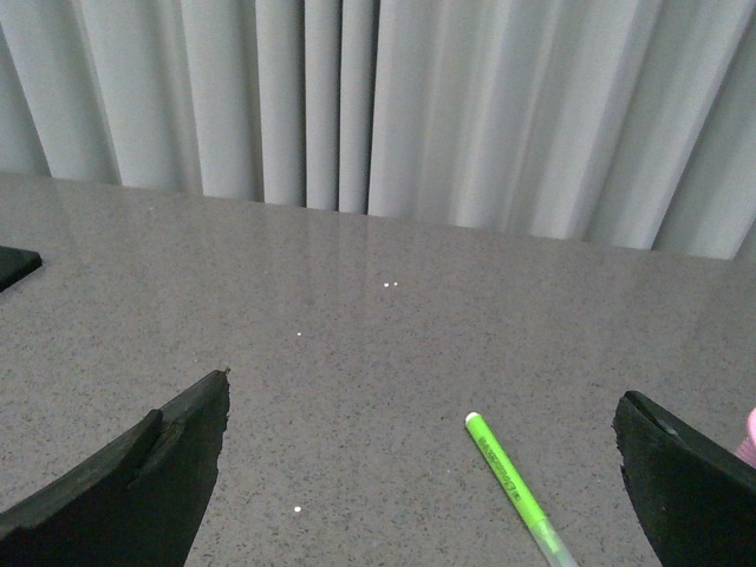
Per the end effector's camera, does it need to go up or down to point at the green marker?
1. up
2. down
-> 2. down
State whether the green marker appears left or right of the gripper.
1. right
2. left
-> 1. right
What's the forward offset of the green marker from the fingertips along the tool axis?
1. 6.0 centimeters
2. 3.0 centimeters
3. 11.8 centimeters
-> 3. 11.8 centimeters
